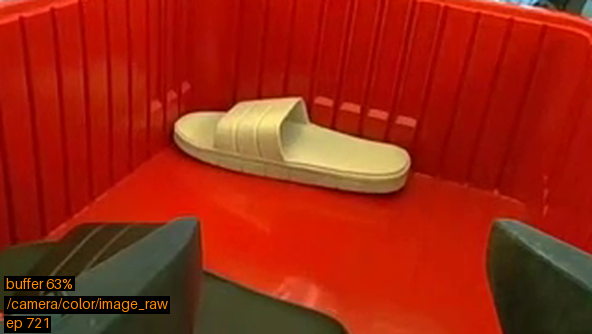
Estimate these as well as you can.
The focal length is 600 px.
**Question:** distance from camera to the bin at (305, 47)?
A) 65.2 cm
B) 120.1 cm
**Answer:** A)

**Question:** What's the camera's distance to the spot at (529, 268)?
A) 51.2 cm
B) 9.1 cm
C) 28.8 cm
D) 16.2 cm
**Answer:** B)

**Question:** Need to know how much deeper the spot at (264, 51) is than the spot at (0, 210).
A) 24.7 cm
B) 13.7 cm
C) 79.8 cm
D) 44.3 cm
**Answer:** A)

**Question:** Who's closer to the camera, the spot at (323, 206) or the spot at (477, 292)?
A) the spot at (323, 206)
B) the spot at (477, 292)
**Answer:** B)

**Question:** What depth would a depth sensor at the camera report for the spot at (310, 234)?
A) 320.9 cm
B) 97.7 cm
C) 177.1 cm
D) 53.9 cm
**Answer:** D)

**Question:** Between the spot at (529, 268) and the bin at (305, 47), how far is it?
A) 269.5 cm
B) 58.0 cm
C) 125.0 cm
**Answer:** B)

